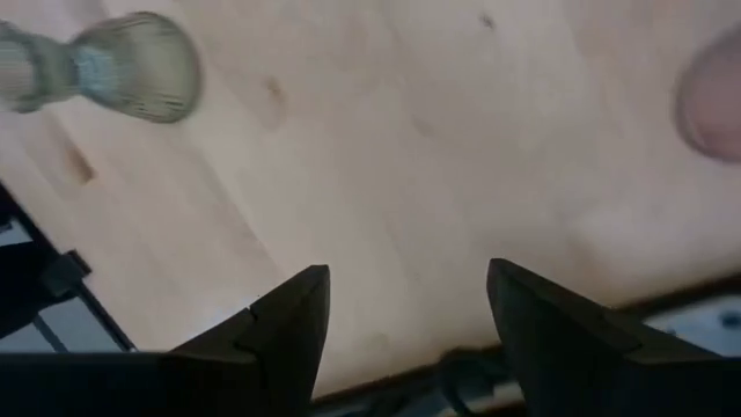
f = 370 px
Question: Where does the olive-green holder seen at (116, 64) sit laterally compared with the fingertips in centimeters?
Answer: 15 cm to the left

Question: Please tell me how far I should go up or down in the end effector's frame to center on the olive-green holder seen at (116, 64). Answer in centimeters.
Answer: 6 cm up

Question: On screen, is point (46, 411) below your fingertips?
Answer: yes

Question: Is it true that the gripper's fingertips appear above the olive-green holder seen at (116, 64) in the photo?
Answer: no

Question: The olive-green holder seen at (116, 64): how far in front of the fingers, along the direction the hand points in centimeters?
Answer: ~13 cm

